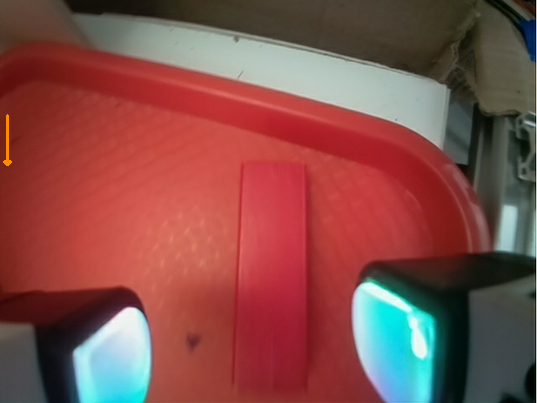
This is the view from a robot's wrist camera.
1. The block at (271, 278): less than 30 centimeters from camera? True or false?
True
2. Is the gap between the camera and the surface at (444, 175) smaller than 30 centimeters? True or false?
True
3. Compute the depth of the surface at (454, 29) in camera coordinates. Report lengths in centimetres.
~13.7 centimeters
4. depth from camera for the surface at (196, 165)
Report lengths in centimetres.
~14.1 centimeters
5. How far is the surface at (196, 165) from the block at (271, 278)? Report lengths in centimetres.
~6.8 centimeters
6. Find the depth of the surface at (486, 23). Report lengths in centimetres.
~13.3 centimeters
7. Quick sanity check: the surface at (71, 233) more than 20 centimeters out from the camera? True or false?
False
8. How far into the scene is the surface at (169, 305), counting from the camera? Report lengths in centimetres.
~12.6 centimeters
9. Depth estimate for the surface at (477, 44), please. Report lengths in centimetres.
~13.6 centimeters
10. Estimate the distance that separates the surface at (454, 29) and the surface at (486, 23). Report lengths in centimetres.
~1.9 centimeters
